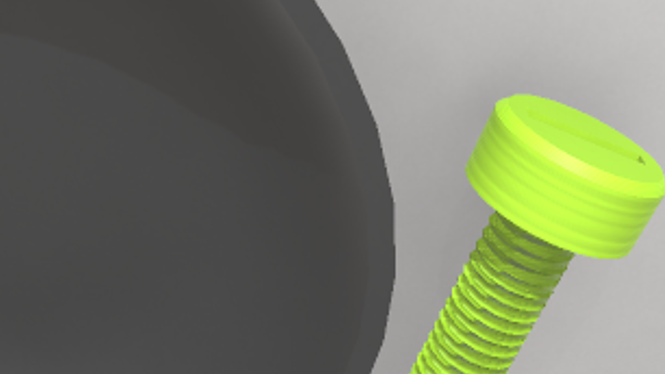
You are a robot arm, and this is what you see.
Distance, the bolt @ (x=507, y=281) to the bowl @ (x=38, y=183)?
2.5 in
At what distance from the camera does the bowl @ (x=38, y=183) appear?
4.6 in
Report the depth value at the bolt @ (x=507, y=281).
4.0 in
how about the point at (x=361, y=329), is it farther than 1.9 in from the camera
yes
